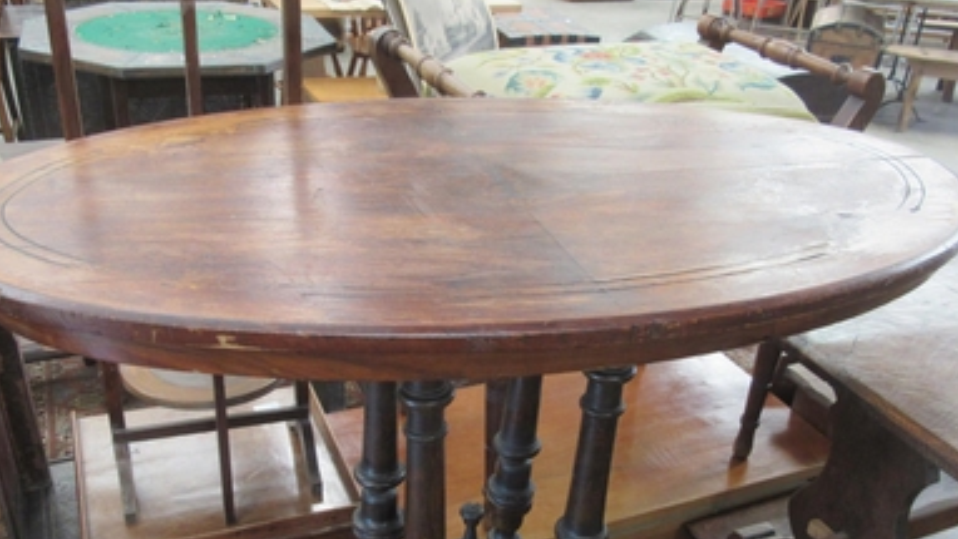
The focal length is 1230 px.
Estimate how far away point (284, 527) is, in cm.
124.9
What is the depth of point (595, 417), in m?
0.997
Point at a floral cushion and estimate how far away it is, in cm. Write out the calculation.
Pixel: (630, 76)
Edges: (455, 63), (801, 101)
Span in pixels = √((801 − 455)² + (101 − 63)²) = 348 px
True span ≈ 48.0 cm
Distance = focal length × true span / span in pixels = 1230 × 48.0 / 348 = 169.7 cm
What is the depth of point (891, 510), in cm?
119.4
